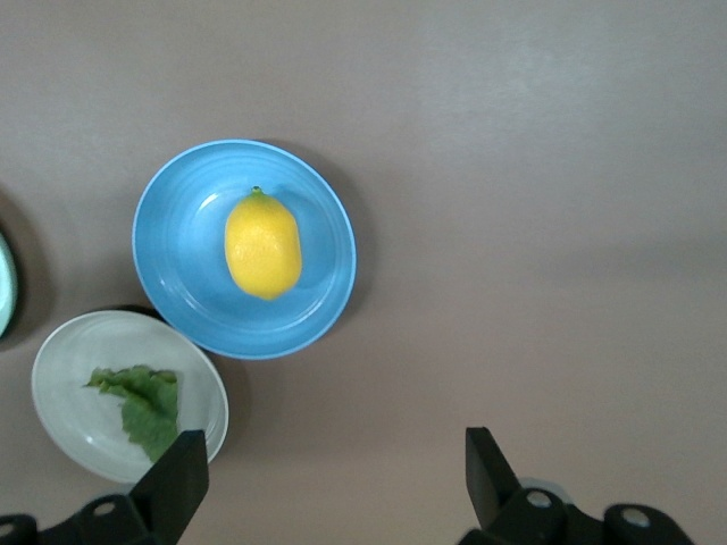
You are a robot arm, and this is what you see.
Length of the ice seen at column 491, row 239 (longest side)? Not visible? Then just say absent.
absent
